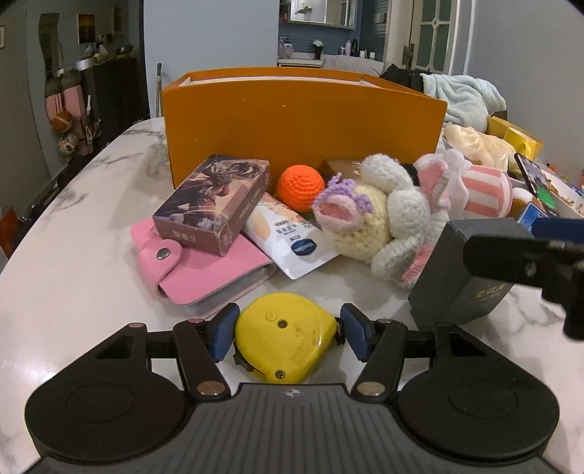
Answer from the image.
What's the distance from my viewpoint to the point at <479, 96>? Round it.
Roughly 58 cm
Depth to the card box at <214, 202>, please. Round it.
Roughly 18 cm
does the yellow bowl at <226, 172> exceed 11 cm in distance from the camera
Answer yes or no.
This image doesn't seem to have a yellow bowl in it.
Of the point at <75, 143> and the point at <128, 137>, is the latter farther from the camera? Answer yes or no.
No
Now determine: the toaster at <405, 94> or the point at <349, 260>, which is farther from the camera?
I can't spot any toaster.
